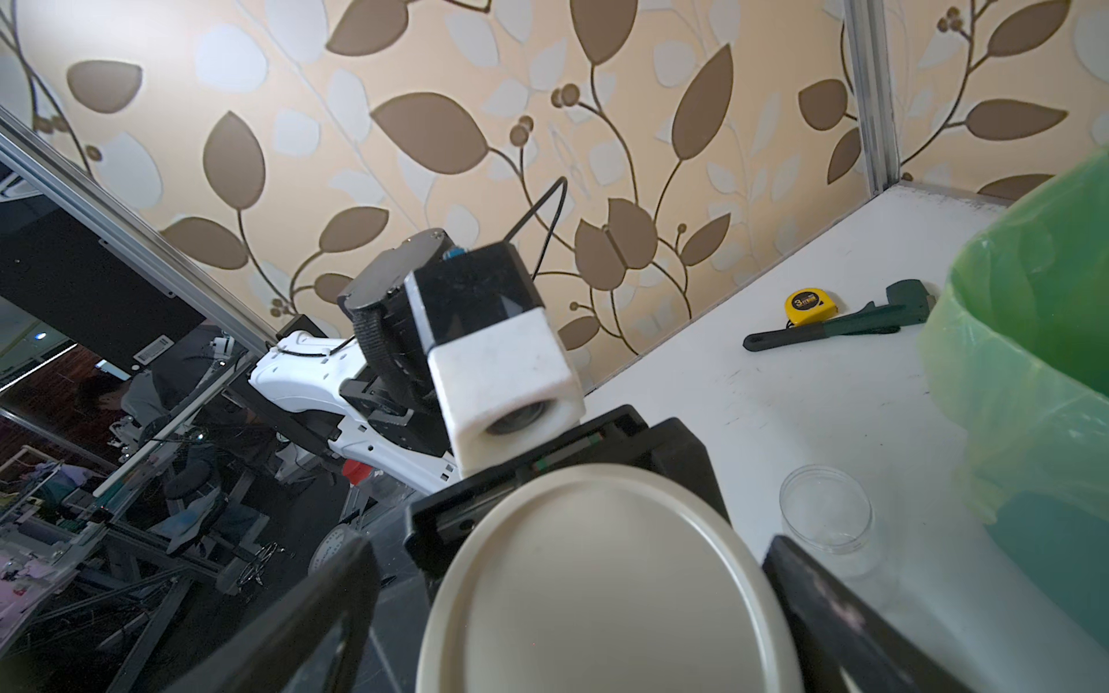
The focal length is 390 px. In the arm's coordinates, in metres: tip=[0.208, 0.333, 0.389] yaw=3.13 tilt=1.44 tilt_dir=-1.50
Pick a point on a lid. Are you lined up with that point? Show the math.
Lid: pixel (600, 587)
Spot straight below the gripper: (568, 562)
Error right in the picture ≈ 0.007 m
Error up in the picture ≈ -0.006 m
Picture right, in the arm's axes = (cos(yaw), sin(yaw)) = (cos(3.13), sin(3.13)) = (-1.000, 0.012)
Picture up, in the arm's axes = (-sin(yaw), cos(yaw)) = (-0.012, -1.000)
Move = error right * picture right + error up * picture up = 0.007 * (-1.000, 0.012) + (-0.006) * (-0.012, -1.000) = (-0.007, 0.006) m
Target = tip + move = (0.208, 0.333) + (-0.007, 0.006) = (0.201, 0.339) m
Distance to move = sqrt((-0.007)^2 + 0.006^2) = 0.009 m
Lined up (within 0.02 m)? 0.009 < 0.02, so yes
